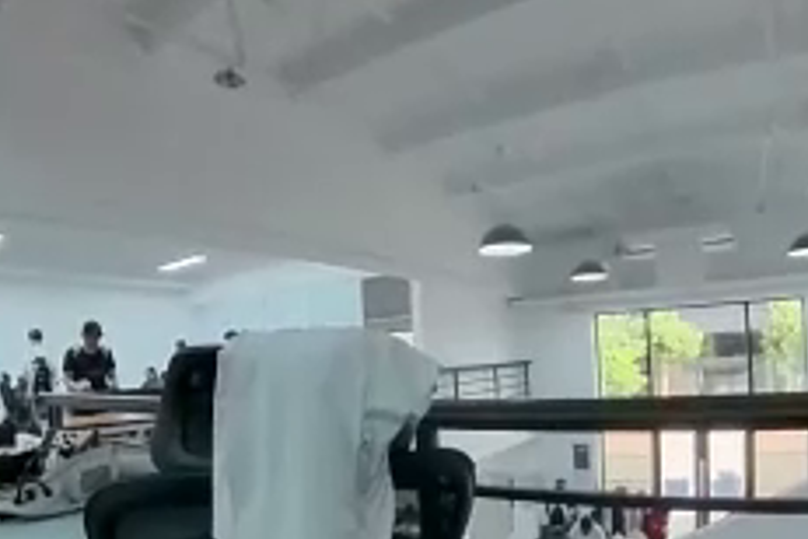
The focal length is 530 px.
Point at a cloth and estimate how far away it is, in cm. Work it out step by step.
Position in the image: (313, 407)
Edge pixels: (215, 479), (390, 479)
Size in the image = 390 - 215 = 175 px
Actual size ~ 18.3 cm
Distance from the camera = focal length * actual size / size in the image = 530 * 18.3 / 175 = 55.4 cm
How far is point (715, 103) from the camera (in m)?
4.523
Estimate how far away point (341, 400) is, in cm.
51.9
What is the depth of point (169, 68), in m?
3.671
